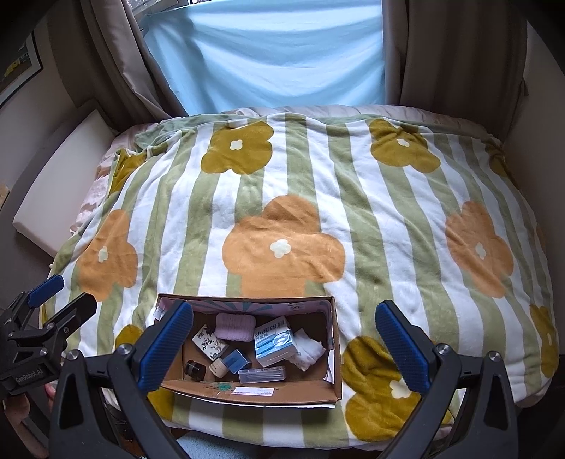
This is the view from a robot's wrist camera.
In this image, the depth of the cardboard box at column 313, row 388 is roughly 0.291 metres.
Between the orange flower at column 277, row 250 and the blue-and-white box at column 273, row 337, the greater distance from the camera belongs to the orange flower.
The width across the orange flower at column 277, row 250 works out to 0.200 metres.
